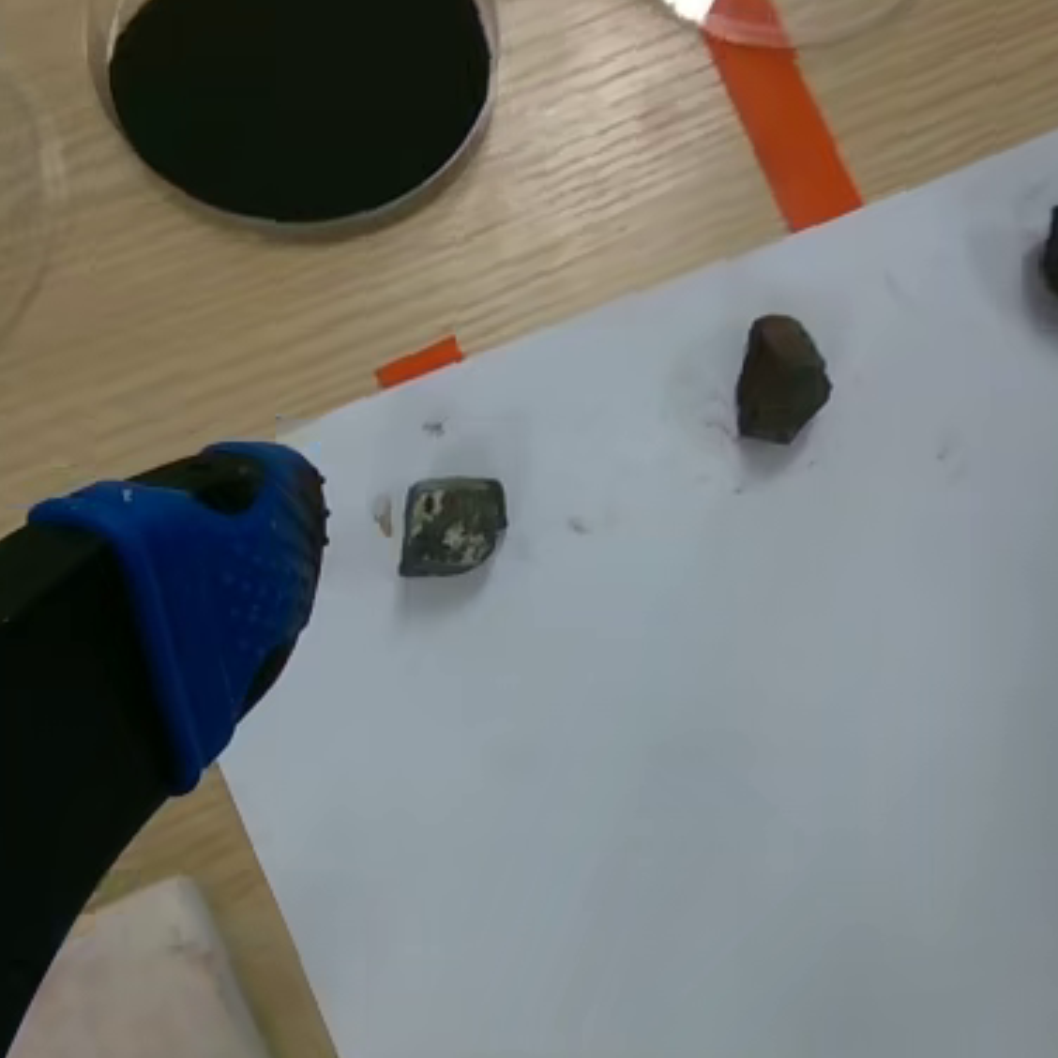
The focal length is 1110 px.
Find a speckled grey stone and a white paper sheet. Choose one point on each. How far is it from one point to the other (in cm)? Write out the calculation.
Speckled grey stone: pixel (451, 524), depth: about 22.0 cm
White paper sheet: pixel (862, 778), depth: about 24.9 cm
Offset in the image plane: about 10.5 cm
Depth offset = 24.9 - 22.0 = 2.9 cm
Total distance = sqrt(offset in the image plane^2 + depth offset^2) = sqrt(10.5^2 + 2.9^2) = 10.9 cm
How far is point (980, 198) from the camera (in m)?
0.269
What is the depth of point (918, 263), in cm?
26.5
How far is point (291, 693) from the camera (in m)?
0.233
